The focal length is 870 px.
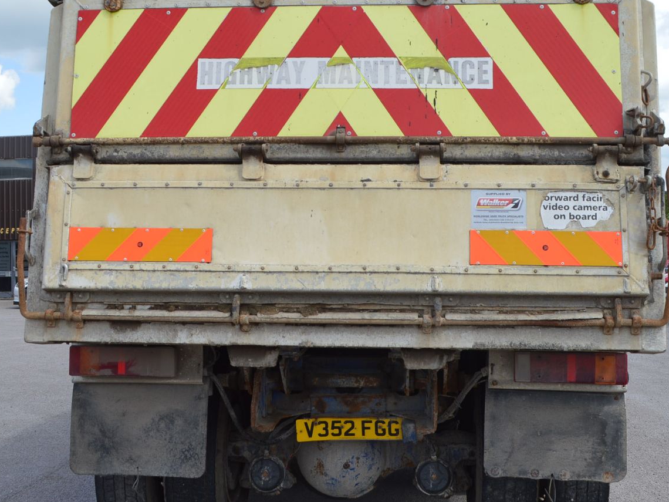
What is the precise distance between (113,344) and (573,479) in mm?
2193

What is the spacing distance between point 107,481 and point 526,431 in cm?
217

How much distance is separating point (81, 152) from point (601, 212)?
2330 millimetres

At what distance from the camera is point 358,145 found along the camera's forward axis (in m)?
3.90

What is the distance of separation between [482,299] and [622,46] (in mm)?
1309

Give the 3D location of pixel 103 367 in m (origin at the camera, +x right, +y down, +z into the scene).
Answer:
(-1.08, 0.54, 4.10)

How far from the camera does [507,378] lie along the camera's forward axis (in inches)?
155

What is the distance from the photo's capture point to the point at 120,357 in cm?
409

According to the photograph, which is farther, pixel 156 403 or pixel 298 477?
pixel 298 477

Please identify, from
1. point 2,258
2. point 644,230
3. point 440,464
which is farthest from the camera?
point 2,258

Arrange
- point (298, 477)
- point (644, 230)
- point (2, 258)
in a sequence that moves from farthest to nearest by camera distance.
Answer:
point (2, 258), point (298, 477), point (644, 230)

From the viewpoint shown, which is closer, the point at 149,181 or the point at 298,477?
the point at 149,181

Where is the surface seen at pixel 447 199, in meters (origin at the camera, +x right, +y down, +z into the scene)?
(0.49, -0.23, 3.78)

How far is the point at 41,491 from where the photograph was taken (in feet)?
19.9

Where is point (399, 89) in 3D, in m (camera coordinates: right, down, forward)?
(0.29, -0.73, 3.93)

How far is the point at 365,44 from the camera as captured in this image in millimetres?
3985

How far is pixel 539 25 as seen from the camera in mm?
3947

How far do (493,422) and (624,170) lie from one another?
1.29 metres

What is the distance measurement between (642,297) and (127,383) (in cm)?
238

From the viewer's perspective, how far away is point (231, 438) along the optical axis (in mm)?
4763

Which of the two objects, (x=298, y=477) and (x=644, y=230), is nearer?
(x=644, y=230)

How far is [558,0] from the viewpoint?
3.94 metres

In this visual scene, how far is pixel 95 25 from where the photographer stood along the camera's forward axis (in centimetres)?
410
